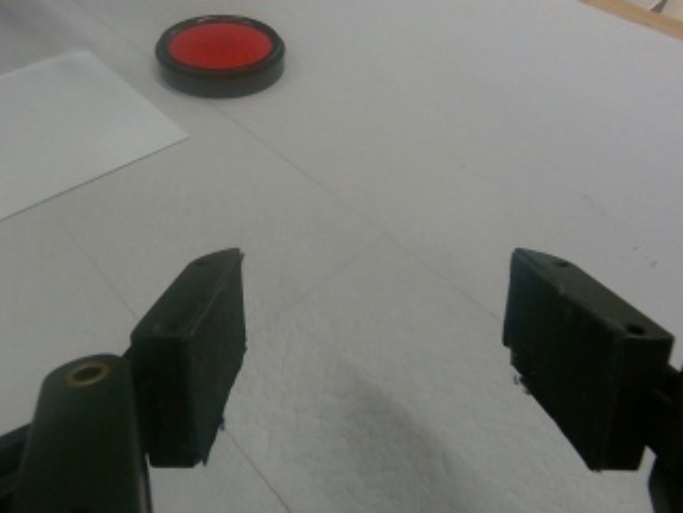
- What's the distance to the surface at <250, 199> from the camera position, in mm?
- 192 millimeters
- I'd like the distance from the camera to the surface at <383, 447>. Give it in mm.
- 132 millimeters
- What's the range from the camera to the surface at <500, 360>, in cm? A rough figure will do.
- 15 centimeters
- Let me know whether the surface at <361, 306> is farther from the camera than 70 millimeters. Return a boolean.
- true
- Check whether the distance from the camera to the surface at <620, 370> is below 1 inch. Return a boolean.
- false
